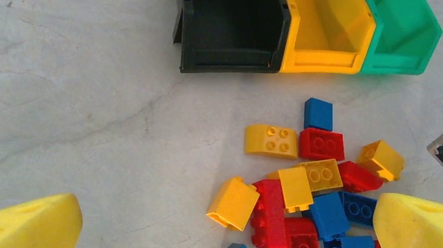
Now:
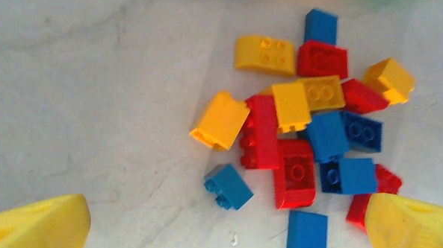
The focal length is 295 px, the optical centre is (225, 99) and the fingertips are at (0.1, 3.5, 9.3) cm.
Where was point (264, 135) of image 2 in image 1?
[273, 216]
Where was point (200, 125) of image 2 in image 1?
[216, 210]
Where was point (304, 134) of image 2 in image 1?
[308, 213]
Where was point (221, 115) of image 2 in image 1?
[234, 198]
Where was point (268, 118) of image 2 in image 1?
[276, 200]
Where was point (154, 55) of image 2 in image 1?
[176, 143]
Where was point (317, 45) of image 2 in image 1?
[316, 131]
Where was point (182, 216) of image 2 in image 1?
out of view
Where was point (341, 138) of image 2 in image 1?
[342, 217]
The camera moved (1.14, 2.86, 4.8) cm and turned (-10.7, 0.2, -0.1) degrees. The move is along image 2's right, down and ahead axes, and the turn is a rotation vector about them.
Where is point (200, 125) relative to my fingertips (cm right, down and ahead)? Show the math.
Same point in image 1: (216, 210)
Lens distortion: small
Corrected for the turn = (216, 210) rotated by (10.7, -0.2, 0.1) degrees = (215, 151)
Shift in y = 151 - 125 = 26 px
Pixels from centre = 151 - 99 = 52 px
Depth = (focal length × move down - pixels from centre × move ahead) / shift = (295 × 2.86 - 52 × 4.8) / 26 = (843.7 - 249.6) / 26 = 594.1 / 26 = 22.9 cm
Right of the camera = (x - centre x) × depth / focal length = (200 - 225) × 22.9 / 295 = -1.9 cm
Down from the camera = (y - centre y) × depth / focal length = (125 - 99) × 22.9 / 295 = 2.0 cm
From the fingertips = (right, down, depth) - fingertips = (-1.9, 2.0, 22.9) - (0.1, 3.5, 9.3) = (-2.0, -1.5, 13.6) cm
Between the fingers? no
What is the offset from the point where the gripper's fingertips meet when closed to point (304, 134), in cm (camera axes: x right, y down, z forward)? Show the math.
Same point in image 1: (308, 213)
Lens distortion: small, but the parallax is too slight for a reliable depth
Depth ≈ 27.5 cm
Right of the camera = (x - centre x) × depth / focal length = (304 - 225) × 27.5 / 295 = 7.4 cm
Down from the camera = (y - centre y) × depth / focal length = (134 - 99) × 27.5 / 295 = 3.3 cm
From the fingertips = (right, down, depth) - fingertips = (7.4, 3.3, 27.5) - (0.1, 3.5, 9.3) = (7.3, -0.2, 18.2) cm
Between the fingers? no
